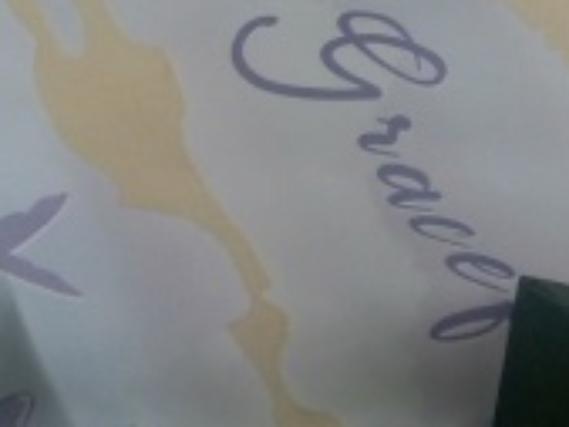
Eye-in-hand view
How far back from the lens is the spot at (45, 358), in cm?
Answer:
10.1 cm.
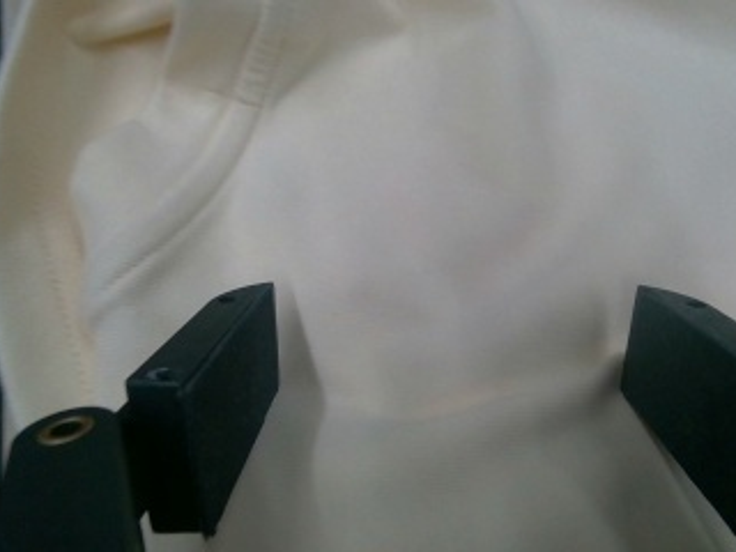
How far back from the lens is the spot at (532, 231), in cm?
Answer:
11.3 cm.
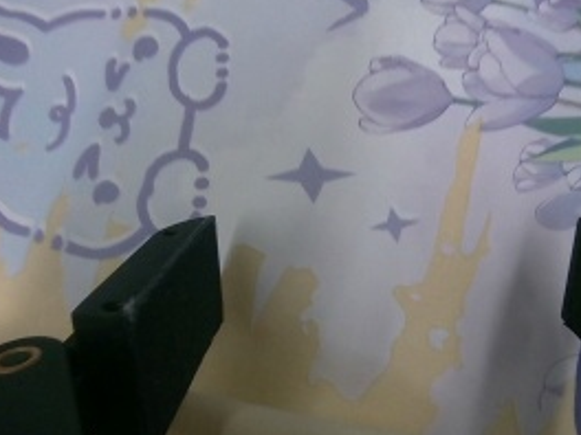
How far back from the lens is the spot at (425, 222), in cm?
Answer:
11.1 cm.
